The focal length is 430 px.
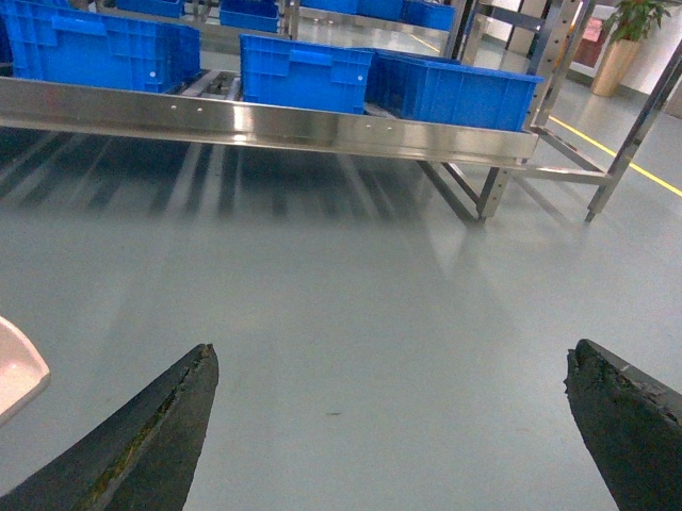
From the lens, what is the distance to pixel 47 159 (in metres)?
1.434

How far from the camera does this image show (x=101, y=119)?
0.944 metres

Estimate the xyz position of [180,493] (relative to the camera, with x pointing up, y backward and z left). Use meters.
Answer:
(-0.047, -0.084, 0.034)

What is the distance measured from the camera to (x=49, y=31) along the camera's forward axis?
3.033 feet

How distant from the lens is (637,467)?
7.6cm

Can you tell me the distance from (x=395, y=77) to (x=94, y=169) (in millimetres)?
1042

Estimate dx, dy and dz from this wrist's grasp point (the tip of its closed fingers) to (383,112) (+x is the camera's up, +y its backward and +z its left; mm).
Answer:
(486, -1226, -94)

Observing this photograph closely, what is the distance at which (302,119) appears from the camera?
104.0 cm

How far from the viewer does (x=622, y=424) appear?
0.261 ft

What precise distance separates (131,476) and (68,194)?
1458 mm

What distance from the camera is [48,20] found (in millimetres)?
914

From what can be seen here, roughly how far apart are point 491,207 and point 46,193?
4.616 feet

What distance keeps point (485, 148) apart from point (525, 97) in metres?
0.172

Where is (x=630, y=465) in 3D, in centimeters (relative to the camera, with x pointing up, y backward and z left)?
(-3.8, -7.8, -5.2)

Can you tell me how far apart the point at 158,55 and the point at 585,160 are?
1.564m

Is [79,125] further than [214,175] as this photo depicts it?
No

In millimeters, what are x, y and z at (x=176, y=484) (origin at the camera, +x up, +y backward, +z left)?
(-44, -81, 34)

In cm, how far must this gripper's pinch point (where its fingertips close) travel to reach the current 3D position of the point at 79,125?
108.4

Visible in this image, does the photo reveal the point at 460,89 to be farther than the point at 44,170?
No

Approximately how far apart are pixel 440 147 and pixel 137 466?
3.854 feet

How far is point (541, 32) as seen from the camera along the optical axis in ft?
3.965

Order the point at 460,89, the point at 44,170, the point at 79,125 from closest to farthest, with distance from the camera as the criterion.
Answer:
the point at 79,125 → the point at 460,89 → the point at 44,170

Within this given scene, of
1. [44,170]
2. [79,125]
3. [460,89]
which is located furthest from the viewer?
[44,170]

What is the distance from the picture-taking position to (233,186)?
4.819 ft

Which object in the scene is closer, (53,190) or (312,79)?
(312,79)

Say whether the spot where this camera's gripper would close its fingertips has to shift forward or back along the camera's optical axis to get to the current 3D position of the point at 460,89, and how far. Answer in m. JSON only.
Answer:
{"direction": "forward", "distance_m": 1.017}

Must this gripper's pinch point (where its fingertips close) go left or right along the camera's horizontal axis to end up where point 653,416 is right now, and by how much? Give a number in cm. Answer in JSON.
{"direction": "right", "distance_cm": 4.5}
